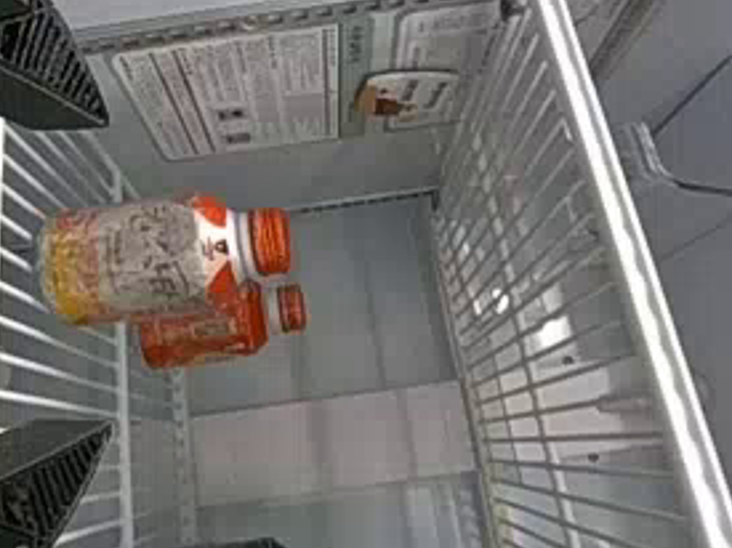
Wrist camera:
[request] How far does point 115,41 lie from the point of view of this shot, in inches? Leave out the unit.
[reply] 13
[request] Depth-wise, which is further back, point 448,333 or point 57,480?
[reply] point 448,333
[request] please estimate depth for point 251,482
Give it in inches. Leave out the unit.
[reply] 21
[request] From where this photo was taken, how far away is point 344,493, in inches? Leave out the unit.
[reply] 21
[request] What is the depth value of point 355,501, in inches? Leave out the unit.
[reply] 22
